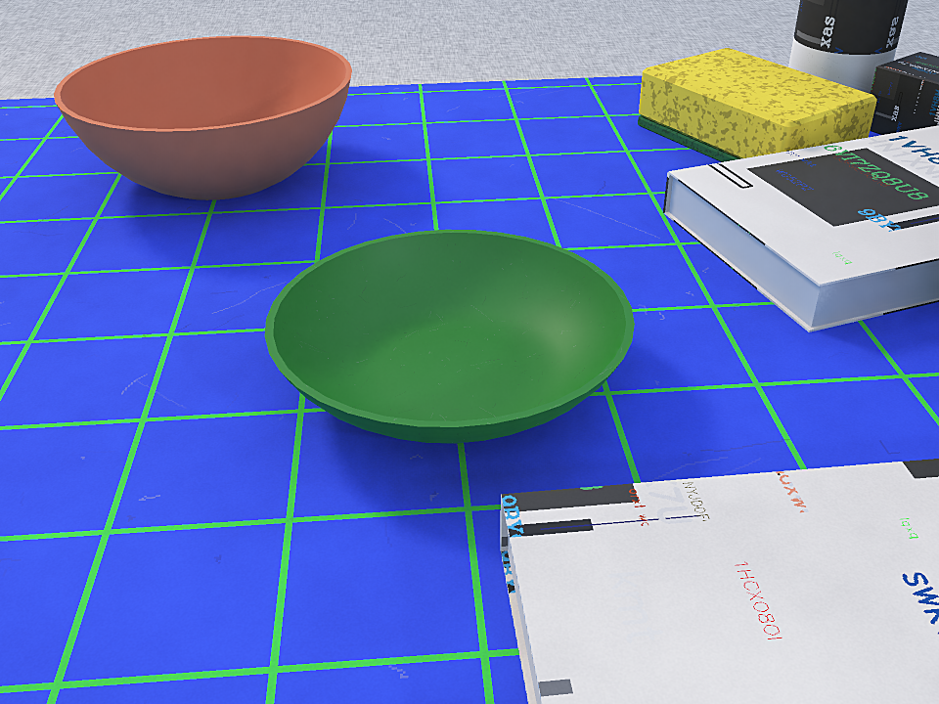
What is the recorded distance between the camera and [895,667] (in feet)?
0.745

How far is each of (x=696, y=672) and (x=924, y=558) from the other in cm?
7.6

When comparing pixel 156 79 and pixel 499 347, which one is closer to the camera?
pixel 499 347

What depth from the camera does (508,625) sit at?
0.268m

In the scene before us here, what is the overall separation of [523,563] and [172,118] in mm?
397

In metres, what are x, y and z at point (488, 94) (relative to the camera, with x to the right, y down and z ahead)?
(0.013, -0.169, 0.629)

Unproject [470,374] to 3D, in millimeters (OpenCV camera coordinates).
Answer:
(1, 8, 361)

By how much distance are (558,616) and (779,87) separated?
0.389 metres

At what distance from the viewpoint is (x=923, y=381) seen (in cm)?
36.1

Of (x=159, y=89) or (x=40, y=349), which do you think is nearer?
(x=40, y=349)

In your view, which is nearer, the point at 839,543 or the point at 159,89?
the point at 839,543

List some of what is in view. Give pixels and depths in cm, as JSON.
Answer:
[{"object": "sponge", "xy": [748, 106], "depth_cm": 50.7}]

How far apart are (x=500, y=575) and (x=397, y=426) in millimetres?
55

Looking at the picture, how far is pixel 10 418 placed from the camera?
1.144ft

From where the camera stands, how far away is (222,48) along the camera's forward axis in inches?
21.97

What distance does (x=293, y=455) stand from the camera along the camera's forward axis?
330 millimetres

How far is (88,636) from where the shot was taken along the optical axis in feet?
0.875

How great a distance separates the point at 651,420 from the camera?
1.125 ft
